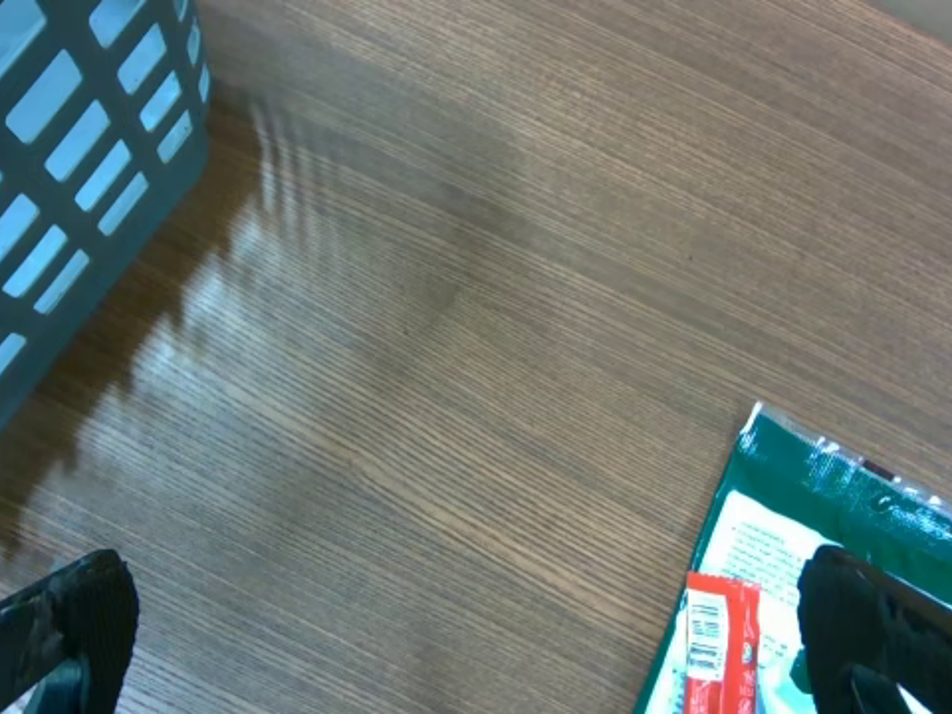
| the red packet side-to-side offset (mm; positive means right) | 107 |
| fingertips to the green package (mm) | 252 |
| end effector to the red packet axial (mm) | 125 |
